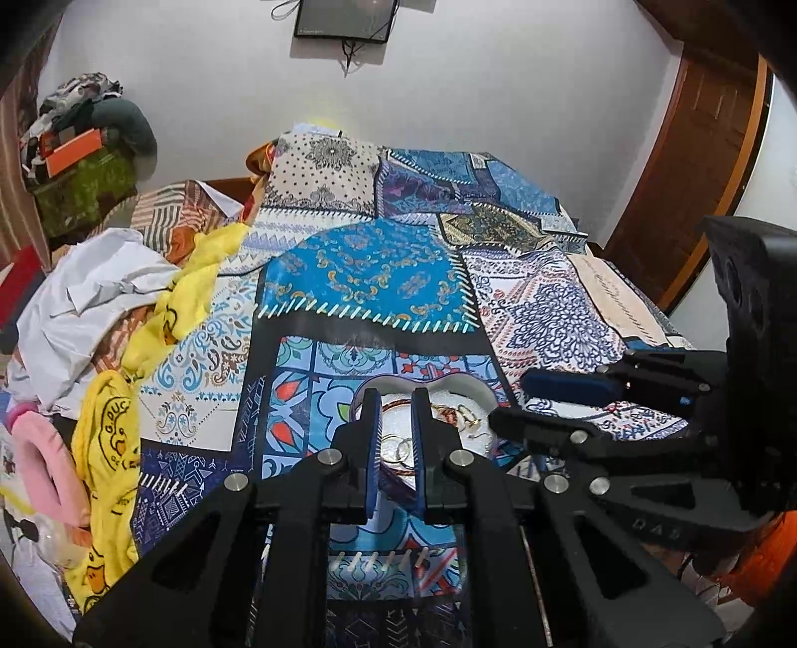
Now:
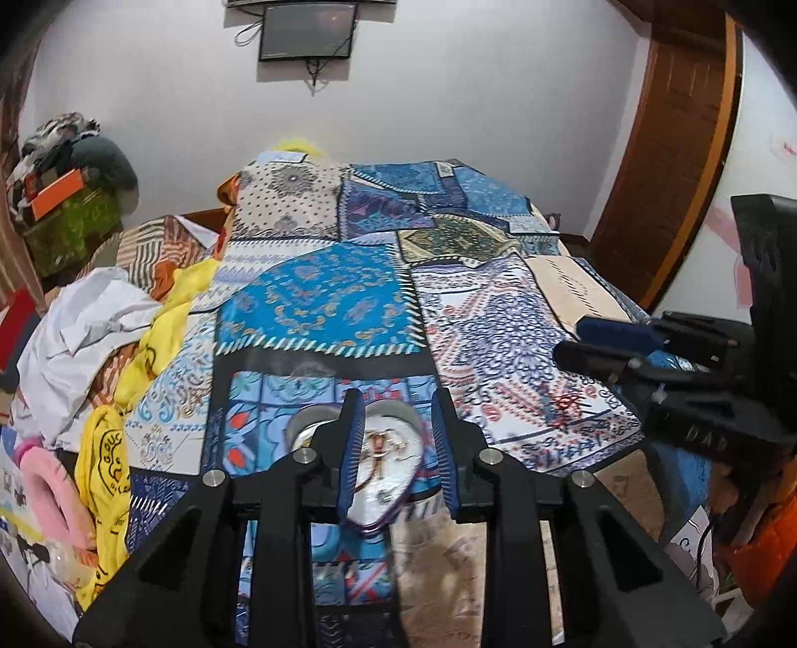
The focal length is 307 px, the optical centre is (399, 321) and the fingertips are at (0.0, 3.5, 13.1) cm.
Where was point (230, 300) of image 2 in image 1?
[271, 262]
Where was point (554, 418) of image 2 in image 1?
[608, 403]
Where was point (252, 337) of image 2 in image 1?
[302, 300]
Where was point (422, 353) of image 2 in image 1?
[477, 333]
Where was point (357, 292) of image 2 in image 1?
[410, 266]
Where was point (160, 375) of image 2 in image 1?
[188, 337]
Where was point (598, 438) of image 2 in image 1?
[646, 425]
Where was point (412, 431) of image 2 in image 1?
[480, 409]
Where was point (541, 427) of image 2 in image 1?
[598, 411]
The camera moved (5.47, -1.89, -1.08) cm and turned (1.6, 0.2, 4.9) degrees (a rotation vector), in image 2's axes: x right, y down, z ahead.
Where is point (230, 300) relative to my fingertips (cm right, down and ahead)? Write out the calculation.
Same point in image 1: (271, 262)
Lens distortion: too large to triangulate
Depth ≈ 30.1 cm
Right of the camera ≈ -18.6 cm
Down from the camera ≈ -2.3 cm
Offset = (right, down, depth) - fingertips = (-18.6, -2.3, 30.1) - (0.0, 3.5, 13.1) = (-18.6, -5.8, 17.0) cm
Would the fingertips close on that exact spot? no
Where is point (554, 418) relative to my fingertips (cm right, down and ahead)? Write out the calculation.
Same point in image 1: (608, 403)
Lens distortion: too large to triangulate
Depth ≈ 21.8 cm
Right of the camera ≈ 12.7 cm
Down from the camera ≈ 7.9 cm
Offset = (right, down, depth) - fingertips = (12.7, 7.9, 21.8) - (0.0, 3.5, 13.1) = (12.7, 4.4, 8.7) cm
Would the fingertips close on that exact spot? no
